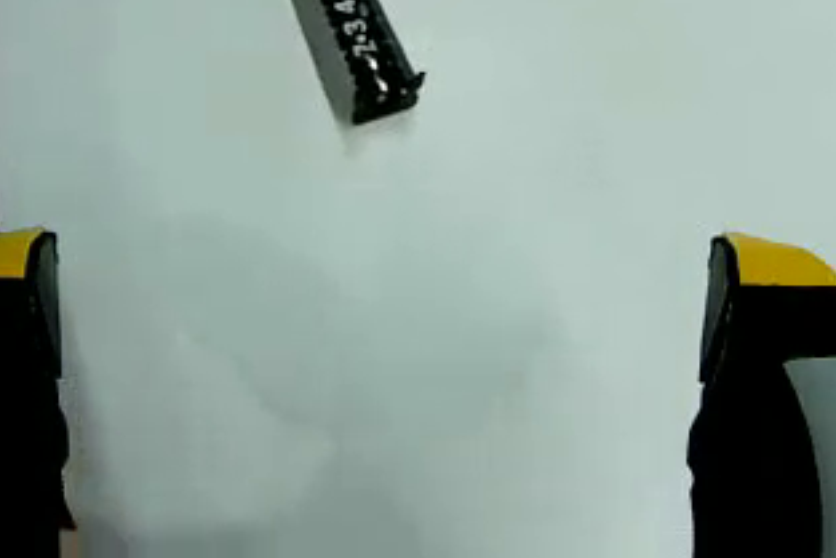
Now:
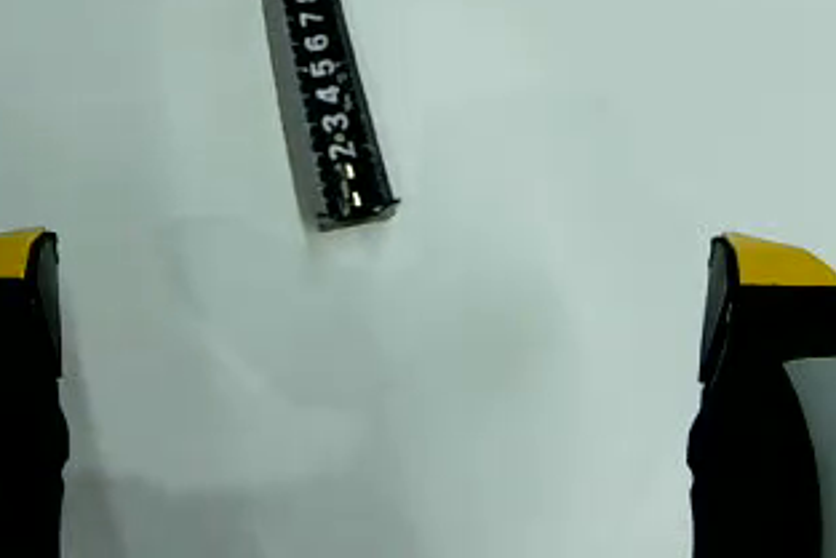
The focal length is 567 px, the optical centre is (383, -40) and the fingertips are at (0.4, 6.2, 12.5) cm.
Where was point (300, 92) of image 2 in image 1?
[326, 27]
